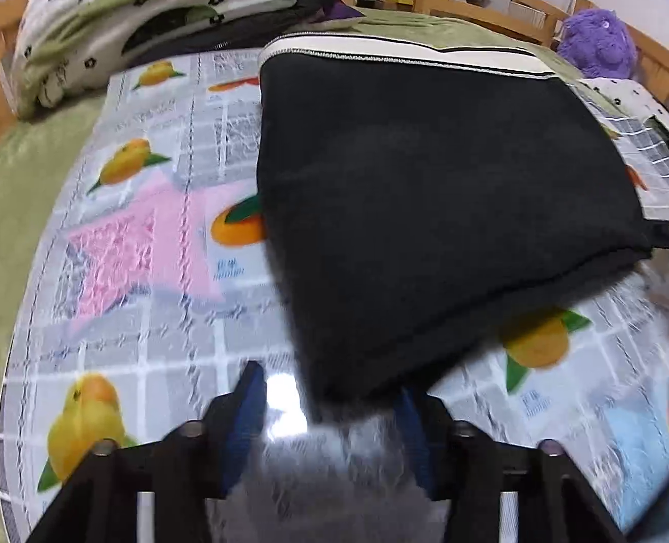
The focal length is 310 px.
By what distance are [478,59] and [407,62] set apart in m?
0.095

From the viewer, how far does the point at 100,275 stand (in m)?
0.157

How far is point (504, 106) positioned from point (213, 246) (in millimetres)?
251

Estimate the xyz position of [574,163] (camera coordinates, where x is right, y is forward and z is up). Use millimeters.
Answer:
(187, 181, 87)

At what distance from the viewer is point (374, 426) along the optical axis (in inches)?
4.62

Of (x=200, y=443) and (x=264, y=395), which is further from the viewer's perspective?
(x=264, y=395)

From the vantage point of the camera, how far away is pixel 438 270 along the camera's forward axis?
130 mm

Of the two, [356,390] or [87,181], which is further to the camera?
[87,181]

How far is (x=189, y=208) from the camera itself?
192mm

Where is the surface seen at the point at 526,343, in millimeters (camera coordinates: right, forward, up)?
(102, 141, -36)

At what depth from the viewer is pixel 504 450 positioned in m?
0.067

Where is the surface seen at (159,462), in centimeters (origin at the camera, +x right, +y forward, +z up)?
(-4.3, 5.7, -4.6)

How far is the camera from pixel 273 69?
21.2 cm

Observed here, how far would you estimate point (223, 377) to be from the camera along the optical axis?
0.126m

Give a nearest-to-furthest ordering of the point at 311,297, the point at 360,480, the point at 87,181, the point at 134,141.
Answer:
1. the point at 360,480
2. the point at 311,297
3. the point at 87,181
4. the point at 134,141

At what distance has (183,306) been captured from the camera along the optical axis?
5.77 inches

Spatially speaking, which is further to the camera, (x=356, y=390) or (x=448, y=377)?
(x=448, y=377)

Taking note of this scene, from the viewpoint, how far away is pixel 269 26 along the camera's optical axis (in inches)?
16.92

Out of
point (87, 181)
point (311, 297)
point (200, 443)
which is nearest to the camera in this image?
point (200, 443)

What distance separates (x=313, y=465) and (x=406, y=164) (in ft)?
0.514

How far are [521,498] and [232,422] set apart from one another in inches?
3.32

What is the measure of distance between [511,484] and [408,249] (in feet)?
0.334

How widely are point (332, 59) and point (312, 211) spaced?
0.520 feet
